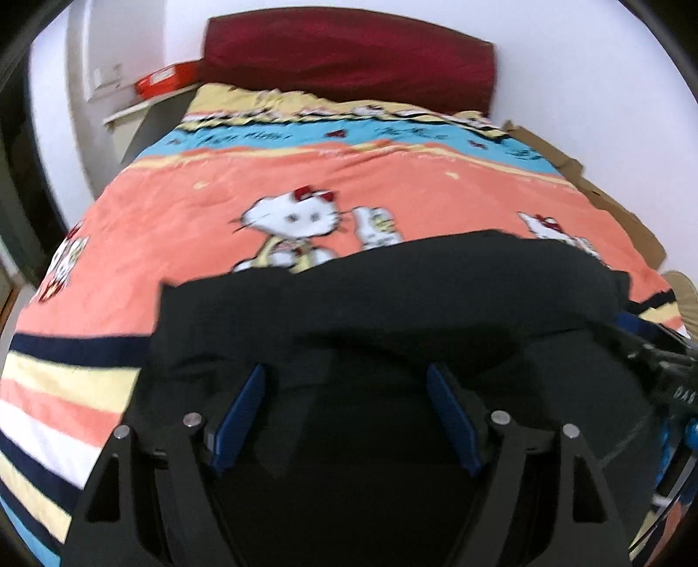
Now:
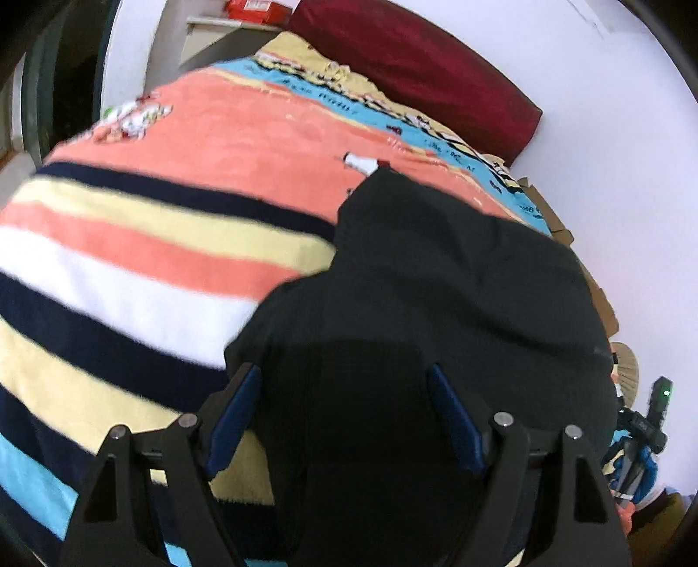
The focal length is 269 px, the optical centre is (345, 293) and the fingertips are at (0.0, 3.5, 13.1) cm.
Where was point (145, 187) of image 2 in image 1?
[63, 350]
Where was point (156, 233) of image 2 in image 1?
[70, 398]
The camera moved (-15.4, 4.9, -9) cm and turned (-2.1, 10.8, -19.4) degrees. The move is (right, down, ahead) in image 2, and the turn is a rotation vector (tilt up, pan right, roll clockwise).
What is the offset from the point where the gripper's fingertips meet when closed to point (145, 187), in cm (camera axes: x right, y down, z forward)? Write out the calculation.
Match in image 1: (63, 350)
Lens distortion: too large to triangulate
Estimated depth ~ 19.6 cm
Right of the camera ~ -19.8 cm
Down from the camera ~ -10.6 cm
Offset = (right, down, depth) - fingertips = (-19.8, -10.6, 19.6) - (0.0, 3.5, 13.1) = (-19.8, -14.1, 6.5) cm
Between the fingers? no
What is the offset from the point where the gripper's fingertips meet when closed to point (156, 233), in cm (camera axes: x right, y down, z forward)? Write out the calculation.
Match in image 1: (70, 398)
Lens distortion: too large to triangulate
Estimated depth ~ 17.7 cm
Right of the camera ~ -15.5 cm
Down from the camera ~ -5.0 cm
Offset = (right, down, depth) - fingertips = (-15.5, -5.0, 17.7) - (0.0, 3.5, 13.1) = (-15.5, -8.5, 4.6) cm
Between the fingers? no
